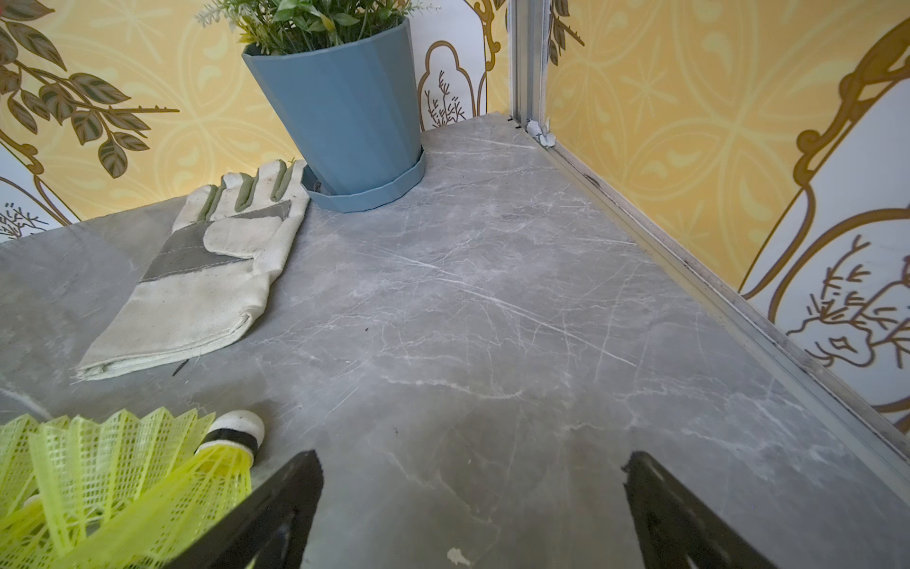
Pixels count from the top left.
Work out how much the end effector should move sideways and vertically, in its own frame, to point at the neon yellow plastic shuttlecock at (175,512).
4.4 inches left, 1.5 inches down

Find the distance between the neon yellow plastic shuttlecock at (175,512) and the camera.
around 4.8 inches

